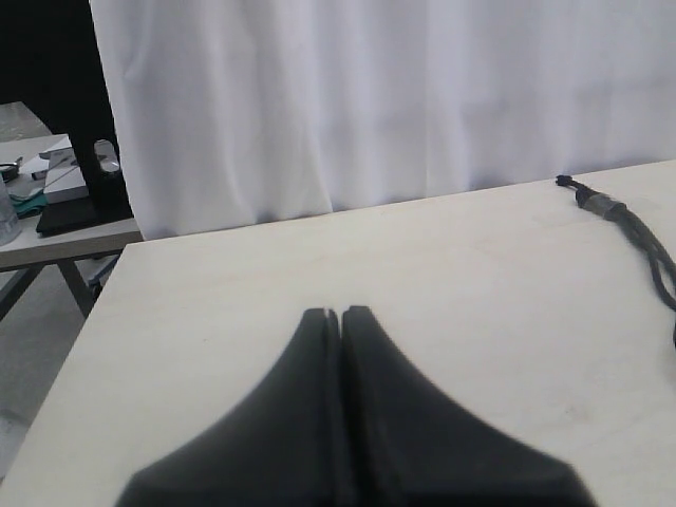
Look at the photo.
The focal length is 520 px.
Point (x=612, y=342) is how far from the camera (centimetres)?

41.7 cm.

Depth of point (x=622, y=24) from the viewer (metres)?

The camera is 0.651 m from point (x=622, y=24).

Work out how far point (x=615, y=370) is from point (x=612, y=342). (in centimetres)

My estimate is 3.2 cm.

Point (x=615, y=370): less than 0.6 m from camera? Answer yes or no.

yes

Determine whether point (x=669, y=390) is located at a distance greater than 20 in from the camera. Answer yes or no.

no

